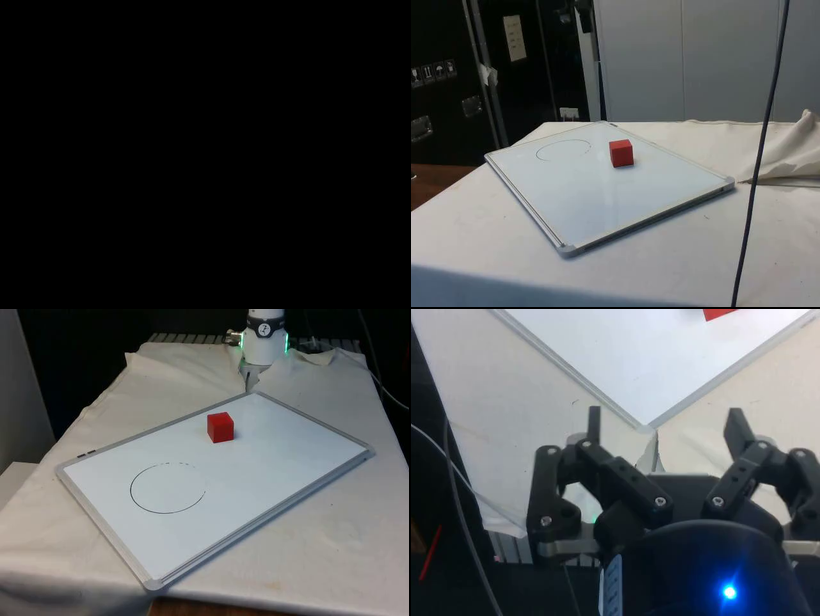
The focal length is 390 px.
how far away is the board near column 654, row 353 from the camera in this shot
Roughly is fine. Say it as you would aloud.
Fifty-eight centimetres
When you look at this picture and think about how far things are from the camera, which would you say is nearer, the surface at column 792, row 353 or the surface at column 497, row 433?
The surface at column 792, row 353
What is the distance between the camera and the surface at column 479, row 374? Roughly is fine. Say it as you would aloud.
Sixty-two centimetres
